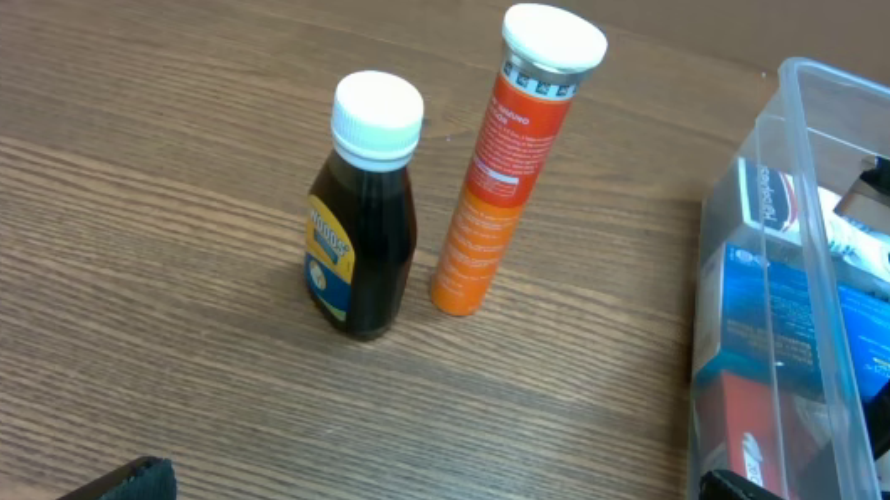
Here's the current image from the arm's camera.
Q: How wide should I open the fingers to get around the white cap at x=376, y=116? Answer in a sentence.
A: The physical width of the white cap at x=376, y=116 comes out to 2.8 cm.
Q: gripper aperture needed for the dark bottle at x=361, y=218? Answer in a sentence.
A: A gripper closing on the dark bottle at x=361, y=218 needs an opening of about 4.0 cm.
